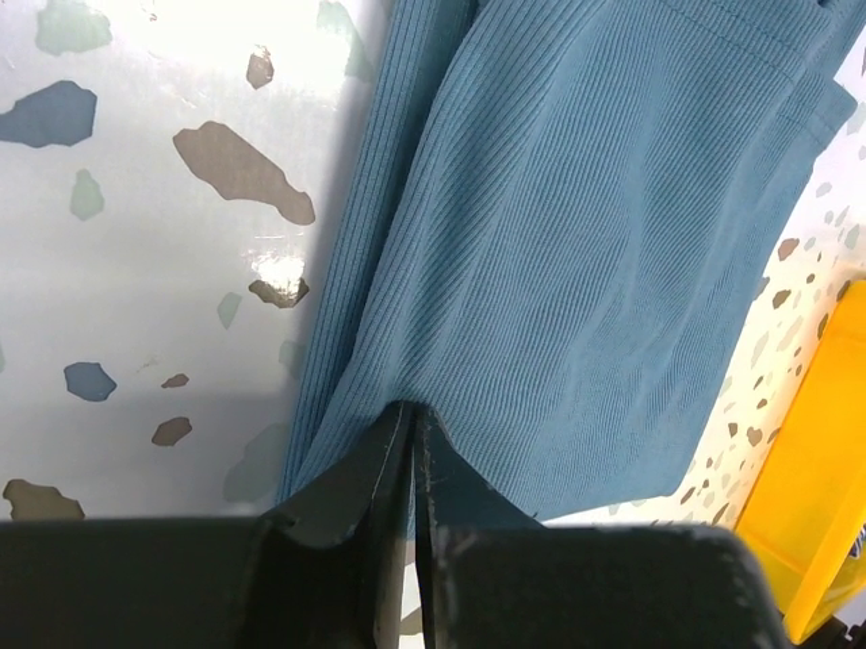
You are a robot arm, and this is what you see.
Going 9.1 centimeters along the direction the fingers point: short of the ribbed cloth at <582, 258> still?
Nope.
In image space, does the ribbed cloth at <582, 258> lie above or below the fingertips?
Above.
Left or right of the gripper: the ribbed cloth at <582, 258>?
Right.
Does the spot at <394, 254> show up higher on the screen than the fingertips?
Yep.
